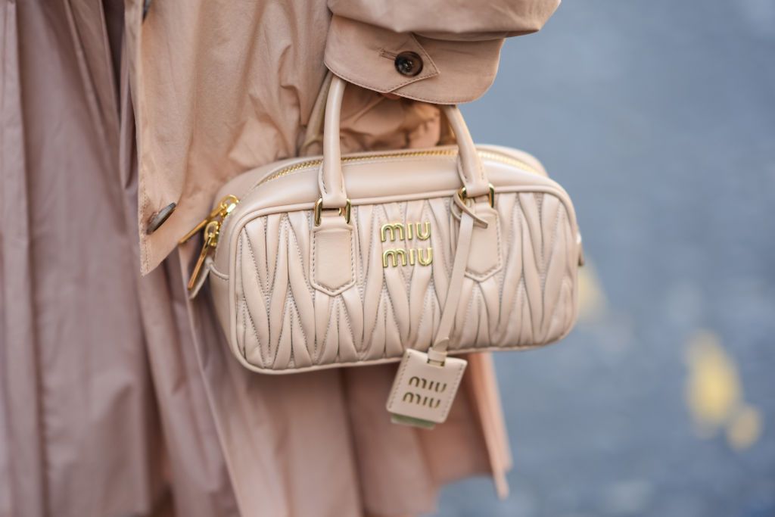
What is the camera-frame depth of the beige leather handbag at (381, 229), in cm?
138.0
